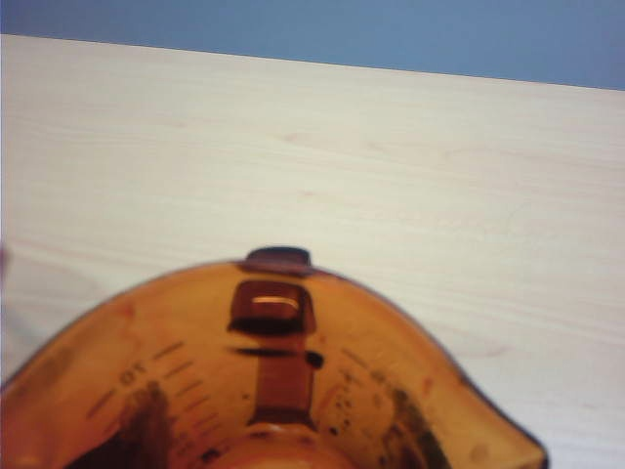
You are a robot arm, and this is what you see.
[INFO] the surface at column 514, row 263 range from camera: 260 mm.
[INFO] the surface at column 342, row 269 depth: 249 mm.
[INFO] depth reading for the surface at column 39, row 292: 223 mm.
[INFO] camera proximity the surface at column 456, row 277 vs the surface at column 446, row 140: The surface at column 456, row 277.
[INFO] camera proximity the surface at column 97, row 203 vs the surface at column 506, row 54: The surface at column 97, row 203.
